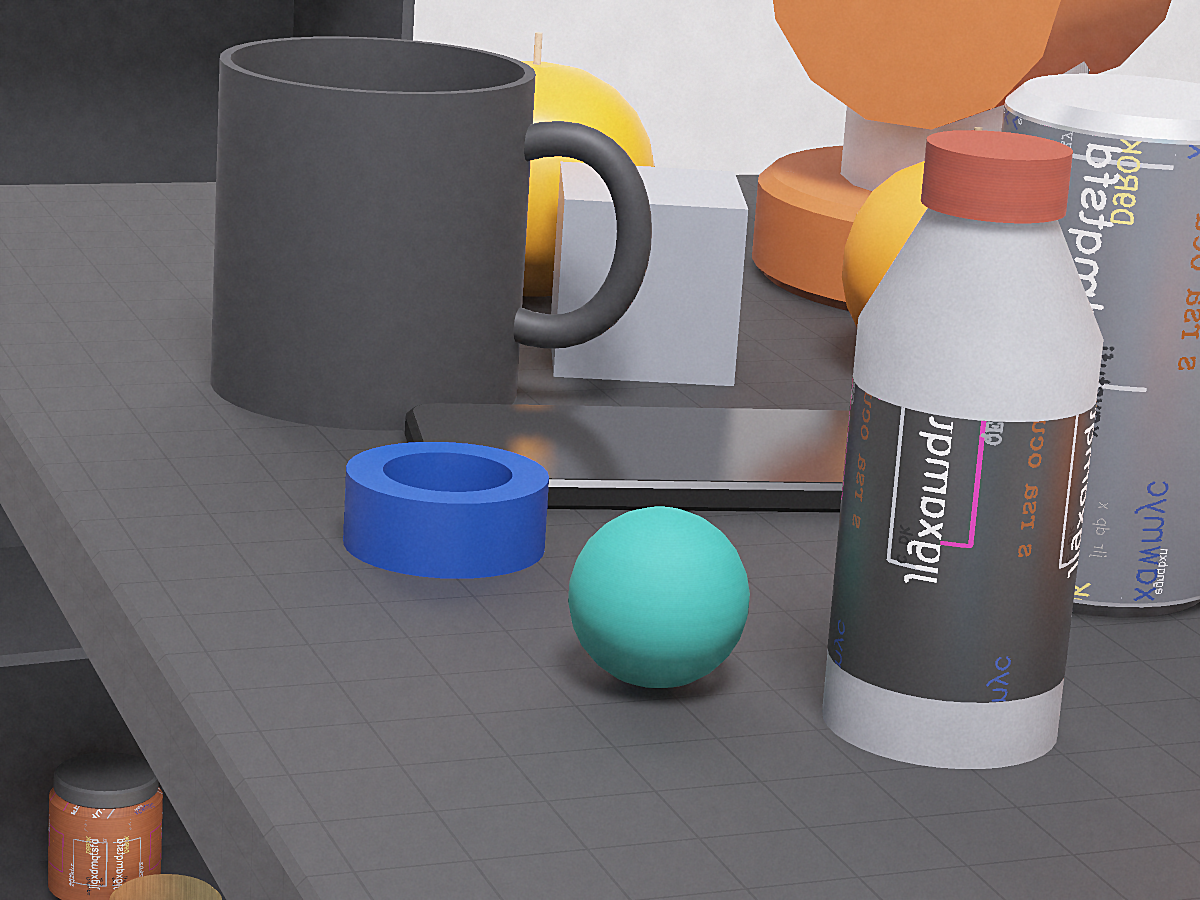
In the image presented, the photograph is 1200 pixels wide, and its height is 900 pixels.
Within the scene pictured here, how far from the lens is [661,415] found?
0.851 metres

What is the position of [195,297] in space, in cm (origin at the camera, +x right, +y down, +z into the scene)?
(-12.9, -4.9, 97.5)

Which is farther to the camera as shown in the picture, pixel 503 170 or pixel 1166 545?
pixel 503 170

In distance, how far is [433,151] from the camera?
0.828 meters

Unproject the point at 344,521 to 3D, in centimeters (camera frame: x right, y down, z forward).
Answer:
(-6.3, 1.8, 75.1)

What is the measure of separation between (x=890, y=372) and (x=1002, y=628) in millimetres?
58

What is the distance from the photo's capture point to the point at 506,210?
85.2 cm

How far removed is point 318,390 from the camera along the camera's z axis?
845mm

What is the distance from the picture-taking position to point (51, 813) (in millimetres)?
2355

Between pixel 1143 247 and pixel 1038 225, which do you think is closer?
pixel 1038 225

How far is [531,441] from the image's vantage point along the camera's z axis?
2.686 feet

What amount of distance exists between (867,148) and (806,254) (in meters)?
0.044

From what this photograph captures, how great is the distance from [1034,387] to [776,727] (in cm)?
9.6

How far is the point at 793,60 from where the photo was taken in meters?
3.563

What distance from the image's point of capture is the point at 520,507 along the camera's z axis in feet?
2.419

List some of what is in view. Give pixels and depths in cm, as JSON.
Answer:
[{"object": "phone", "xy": [659, 453], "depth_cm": 81.6}, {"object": "bottle", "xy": [966, 468], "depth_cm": 62.2}]

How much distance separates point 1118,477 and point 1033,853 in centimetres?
14.7

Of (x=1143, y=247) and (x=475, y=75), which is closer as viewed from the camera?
(x=1143, y=247)
